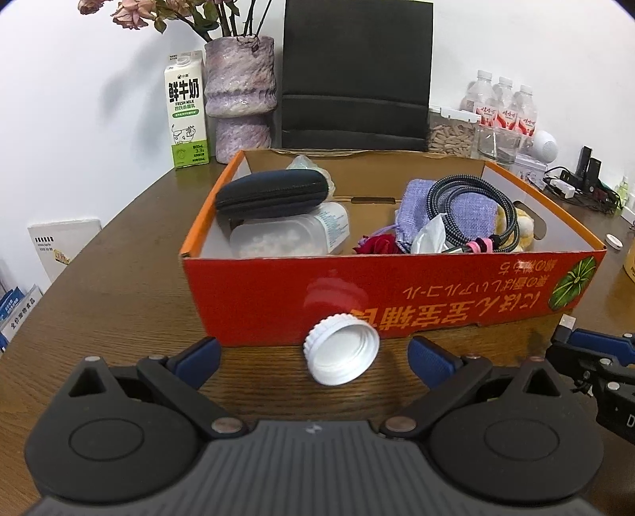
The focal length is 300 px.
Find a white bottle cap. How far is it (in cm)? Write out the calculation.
Position in the image: (342, 349)
Edge pixels: (309, 372), (370, 325)
Apparent size = sqrt((370 - 309)**2 + (372 - 325)**2) = 77 px
True size ~ 4.1 cm
Distance = focal length * true size / apparent size = 300 * 4.1 / 77 = 16.0 cm
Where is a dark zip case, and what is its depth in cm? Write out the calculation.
Position in the image: (274, 193)
Edge pixels: (215, 201), (328, 188)
Apparent size = sqrt((328 - 215)**2 + (201 - 188)**2) = 114 px
True size ~ 7.0 cm
Distance = focal length * true size / apparent size = 300 * 7.0 / 114 = 18.4 cm
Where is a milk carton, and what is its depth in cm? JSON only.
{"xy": [187, 115], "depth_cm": 46.2}
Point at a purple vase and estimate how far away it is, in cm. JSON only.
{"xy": [240, 99], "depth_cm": 42.6}
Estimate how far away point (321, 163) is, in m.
0.335
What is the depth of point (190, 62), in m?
0.412
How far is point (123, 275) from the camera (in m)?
0.242
